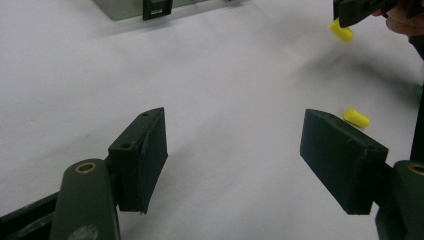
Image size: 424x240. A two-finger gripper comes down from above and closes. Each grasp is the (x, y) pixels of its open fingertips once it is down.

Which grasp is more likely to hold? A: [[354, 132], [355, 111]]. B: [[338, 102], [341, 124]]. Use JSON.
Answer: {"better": "A", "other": "slips"}

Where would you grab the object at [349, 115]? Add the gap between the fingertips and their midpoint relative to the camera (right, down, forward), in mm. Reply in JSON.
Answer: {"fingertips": [[352, 136], [357, 108]], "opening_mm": 44, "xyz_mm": [140, 2, 209]}

